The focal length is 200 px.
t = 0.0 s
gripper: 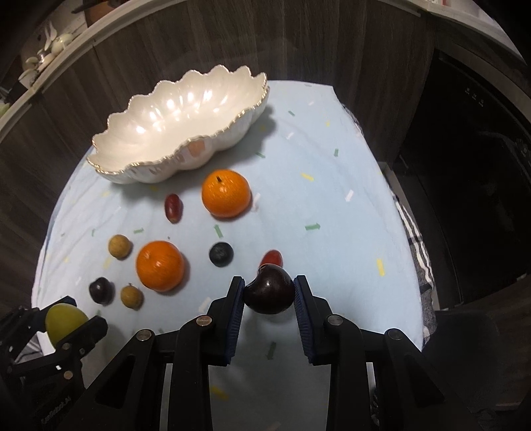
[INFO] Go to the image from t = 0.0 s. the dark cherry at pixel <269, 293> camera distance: 99mm.
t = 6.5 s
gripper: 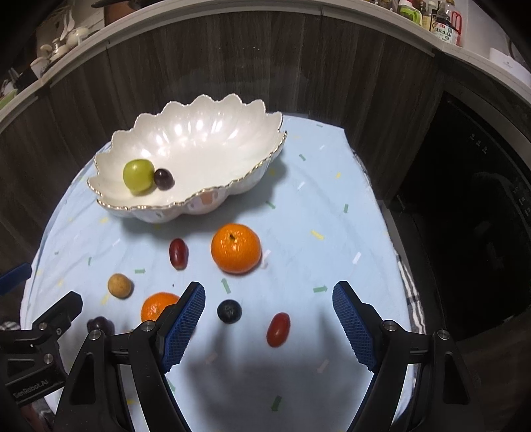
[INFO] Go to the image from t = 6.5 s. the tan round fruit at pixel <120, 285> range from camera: 160mm.
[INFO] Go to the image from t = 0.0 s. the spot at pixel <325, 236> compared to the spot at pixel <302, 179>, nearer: The spot at pixel <325, 236>.
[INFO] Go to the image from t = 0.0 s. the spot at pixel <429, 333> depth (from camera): 122mm.
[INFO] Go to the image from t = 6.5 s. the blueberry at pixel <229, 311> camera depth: 162mm.
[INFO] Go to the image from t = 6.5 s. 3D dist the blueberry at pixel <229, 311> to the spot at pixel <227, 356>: 41mm.
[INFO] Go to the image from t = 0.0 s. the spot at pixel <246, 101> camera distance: 267mm.
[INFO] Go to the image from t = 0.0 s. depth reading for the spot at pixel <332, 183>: 205mm.
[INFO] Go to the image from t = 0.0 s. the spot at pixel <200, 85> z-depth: 299mm.
